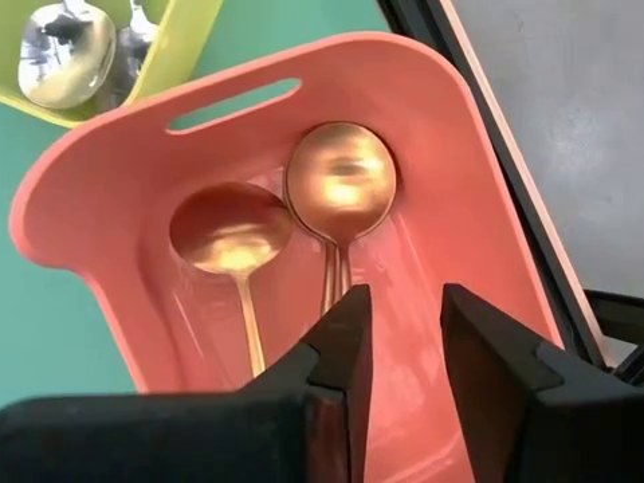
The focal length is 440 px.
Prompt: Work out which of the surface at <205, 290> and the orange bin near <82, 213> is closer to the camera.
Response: the orange bin near <82, 213>

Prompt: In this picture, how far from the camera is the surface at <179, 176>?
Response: 18.6 centimeters

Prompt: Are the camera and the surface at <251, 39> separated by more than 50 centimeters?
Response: no

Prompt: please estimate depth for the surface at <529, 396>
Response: 5.9 centimeters

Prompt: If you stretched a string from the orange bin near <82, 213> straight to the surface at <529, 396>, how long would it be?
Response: 14.3 centimeters

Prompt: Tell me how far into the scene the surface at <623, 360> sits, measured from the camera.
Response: 22.2 centimeters

